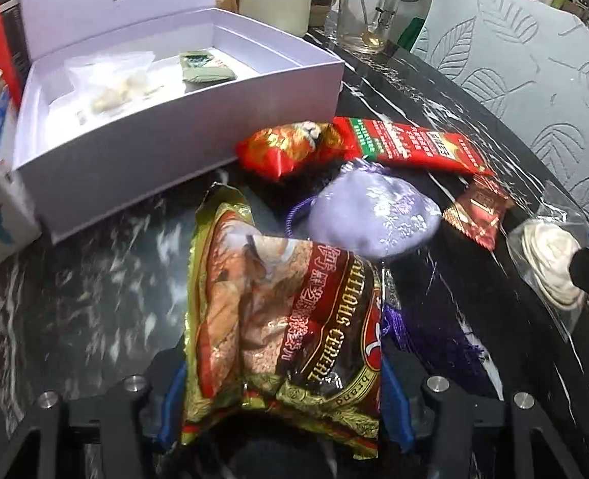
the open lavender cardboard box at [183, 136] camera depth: 16.4 cm
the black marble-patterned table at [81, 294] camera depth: 13.5 cm
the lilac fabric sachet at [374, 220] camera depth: 13.0 cm
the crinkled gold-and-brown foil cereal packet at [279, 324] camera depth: 8.4 cm
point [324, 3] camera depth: 40.7 cm
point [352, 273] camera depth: 9.0 cm
